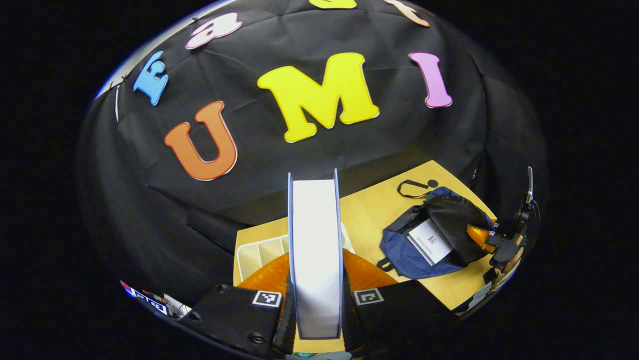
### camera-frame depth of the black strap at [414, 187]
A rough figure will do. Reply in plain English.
I'd say 62 centimetres.

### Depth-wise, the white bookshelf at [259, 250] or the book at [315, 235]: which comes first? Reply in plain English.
The book is closest.

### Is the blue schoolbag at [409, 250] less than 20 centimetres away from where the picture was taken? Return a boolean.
False

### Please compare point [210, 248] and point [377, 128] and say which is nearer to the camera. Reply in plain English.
Should be point [377, 128].

